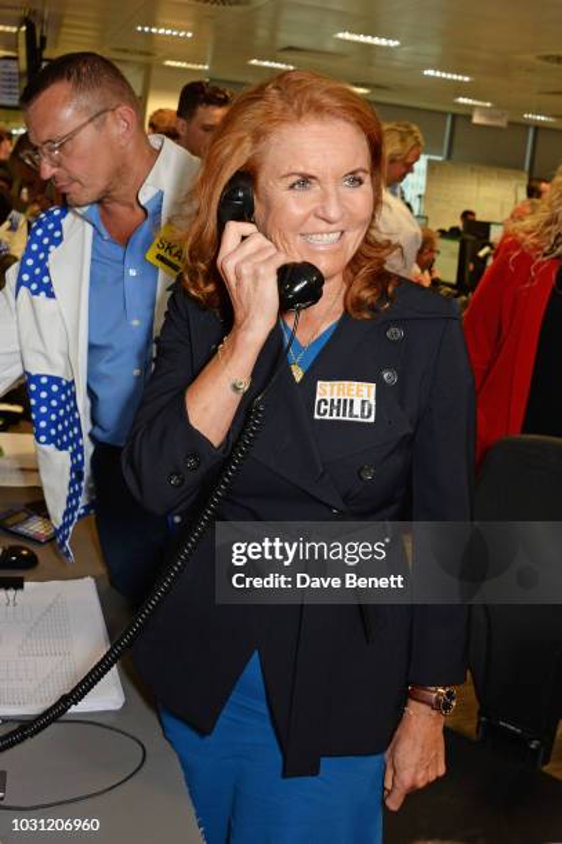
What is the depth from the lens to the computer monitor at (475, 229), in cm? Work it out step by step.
Edge pixels: (463, 230), (490, 230)
Real size across the line of sight ≈ 32.5 cm
Size in the image = 490 − 463 = 27 px
Focal length ≈ 1110 px
Distance = focal length × real size / size in the image = 1110 × 32.5 / 27 = 1336.1 cm
